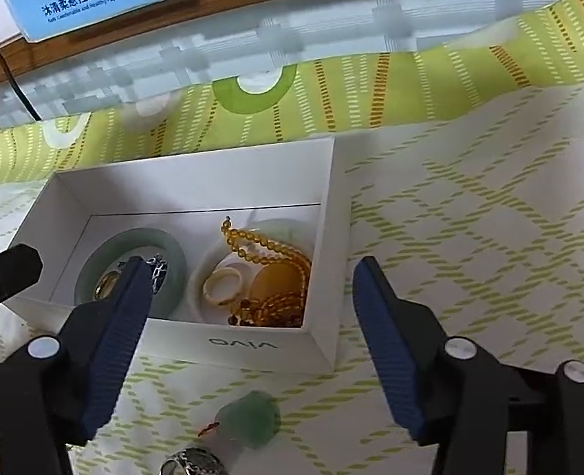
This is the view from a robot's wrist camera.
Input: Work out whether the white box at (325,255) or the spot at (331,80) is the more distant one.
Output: The spot at (331,80).
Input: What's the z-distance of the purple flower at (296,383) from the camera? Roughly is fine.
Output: I don't see a purple flower.
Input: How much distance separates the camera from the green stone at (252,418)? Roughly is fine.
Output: 17 cm.
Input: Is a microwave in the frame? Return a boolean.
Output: False
